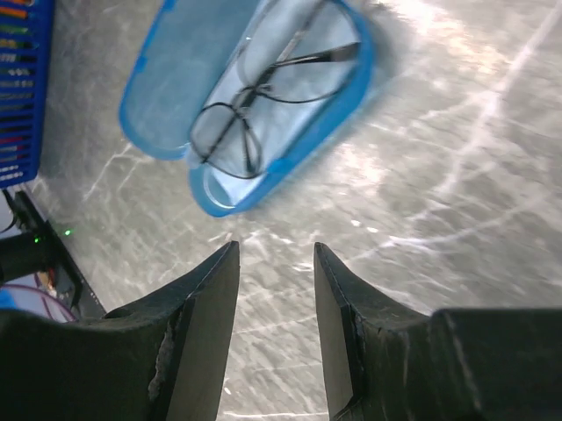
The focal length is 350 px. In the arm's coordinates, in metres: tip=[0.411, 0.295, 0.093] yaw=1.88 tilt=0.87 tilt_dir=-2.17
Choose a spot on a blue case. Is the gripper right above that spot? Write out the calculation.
Blue case: at (162, 105)
Where the gripper would land: (353, 216)
Offset right in the image ~ -0.174 m
Offset up in the image ~ 0.071 m
Image right, in the arm's axes = (cos(yaw), sin(yaw)) = (cos(1.88), sin(1.88)) = (-0.304, 0.953)
Image up, in the arm's axes = (-sin(yaw), cos(yaw)) = (-0.953, -0.304)
Move = offset right * image right + offset up * image up = -0.174 * (-0.304, 0.953) + 0.071 * (-0.953, -0.304) = (-0.015, -0.187) m
Target = tip + move = (0.411, 0.295) + (-0.015, -0.187) = (0.396, 0.108) m
Length of the move = sqrt((-0.015)**2 + (-0.187)**2) = 0.188 m
Lined up (within 0.02 m)? 0.188 >= 0.02, so no
